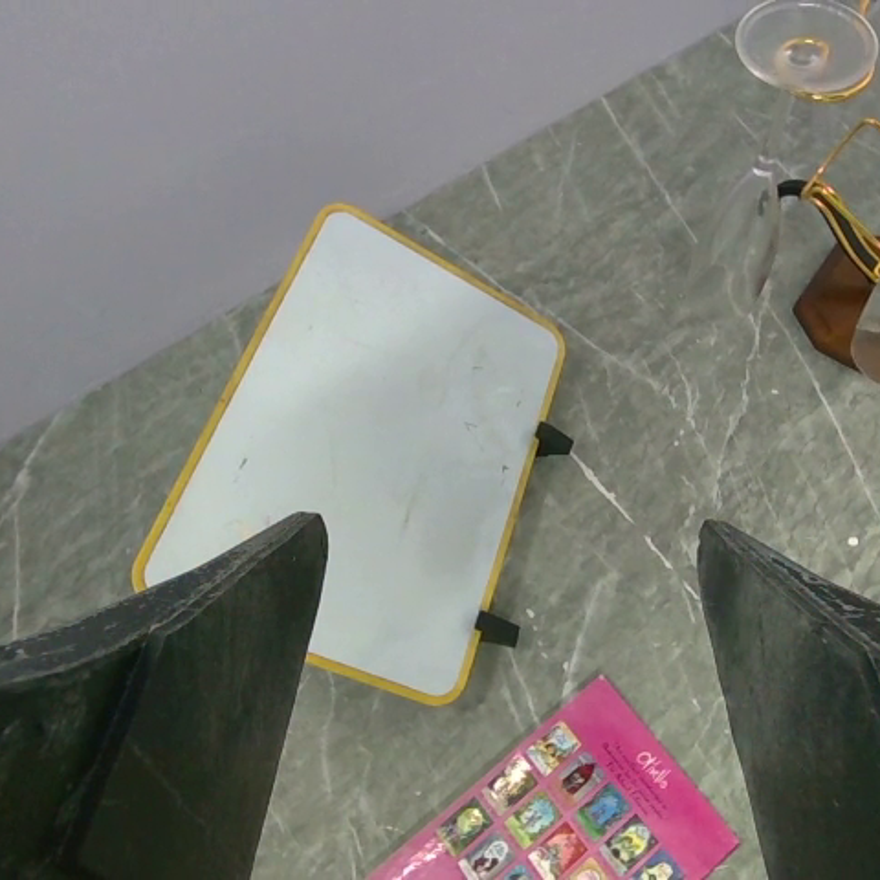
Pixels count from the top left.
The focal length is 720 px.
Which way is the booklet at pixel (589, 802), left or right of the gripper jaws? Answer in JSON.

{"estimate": "right"}

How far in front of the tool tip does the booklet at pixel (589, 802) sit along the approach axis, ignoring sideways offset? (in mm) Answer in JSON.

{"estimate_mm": 37}

